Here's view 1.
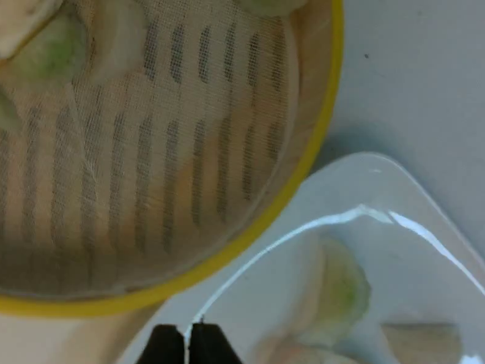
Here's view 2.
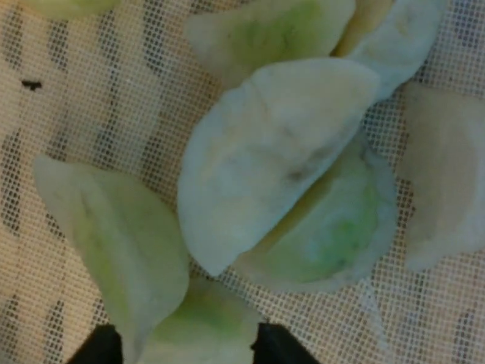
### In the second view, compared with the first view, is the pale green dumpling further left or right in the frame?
right

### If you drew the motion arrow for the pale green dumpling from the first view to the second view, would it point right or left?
right

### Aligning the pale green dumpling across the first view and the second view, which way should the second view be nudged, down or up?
up

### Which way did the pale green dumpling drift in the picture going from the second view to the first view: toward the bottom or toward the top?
toward the top

